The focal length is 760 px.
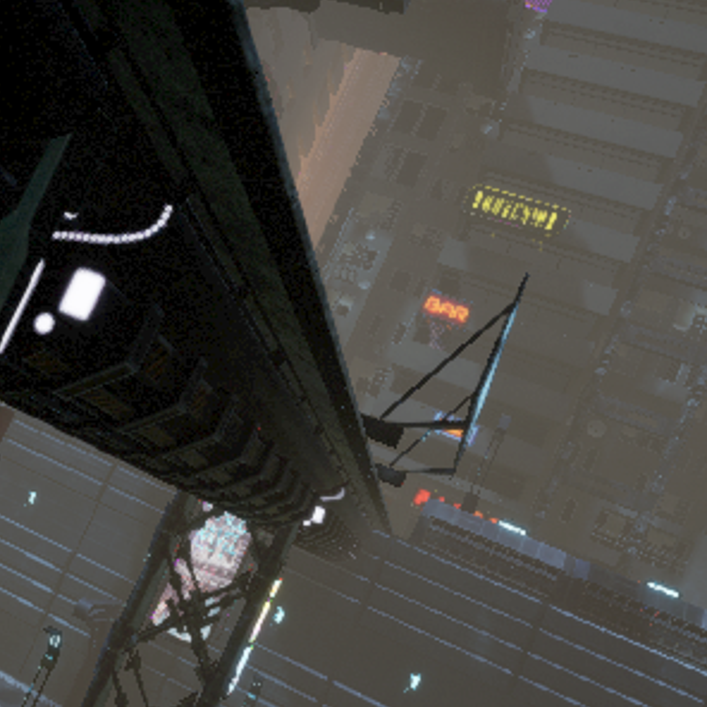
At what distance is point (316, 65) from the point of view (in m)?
63.4

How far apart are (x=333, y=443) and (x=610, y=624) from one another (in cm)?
1887

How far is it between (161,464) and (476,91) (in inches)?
1664

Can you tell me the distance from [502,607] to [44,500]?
19528 mm

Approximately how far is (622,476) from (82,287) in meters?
42.4

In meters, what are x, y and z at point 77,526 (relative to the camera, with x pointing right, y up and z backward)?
(-11.94, -7.53, -30.96)

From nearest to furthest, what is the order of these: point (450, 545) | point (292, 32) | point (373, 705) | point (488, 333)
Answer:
1. point (373, 705)
2. point (450, 545)
3. point (488, 333)
4. point (292, 32)

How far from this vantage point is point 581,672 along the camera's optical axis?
1096 inches

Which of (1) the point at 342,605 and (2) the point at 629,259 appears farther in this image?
(2) the point at 629,259

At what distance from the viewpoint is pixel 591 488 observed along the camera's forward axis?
40.4 metres

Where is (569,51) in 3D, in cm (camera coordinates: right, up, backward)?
(1114, 1579, -4697)

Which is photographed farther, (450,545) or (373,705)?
(450,545)

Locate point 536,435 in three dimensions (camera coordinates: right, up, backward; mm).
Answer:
(8989, -4525, -40664)

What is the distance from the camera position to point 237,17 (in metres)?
3.82

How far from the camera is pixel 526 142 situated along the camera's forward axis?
45870mm

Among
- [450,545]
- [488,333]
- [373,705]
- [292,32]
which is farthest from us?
[292,32]

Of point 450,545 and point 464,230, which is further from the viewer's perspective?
point 464,230

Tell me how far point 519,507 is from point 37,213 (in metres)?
36.9

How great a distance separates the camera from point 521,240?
44099mm

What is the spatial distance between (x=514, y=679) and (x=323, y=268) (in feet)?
82.5

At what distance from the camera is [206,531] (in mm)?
30383

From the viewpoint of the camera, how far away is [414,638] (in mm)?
28467

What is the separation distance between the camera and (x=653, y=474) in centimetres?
4374
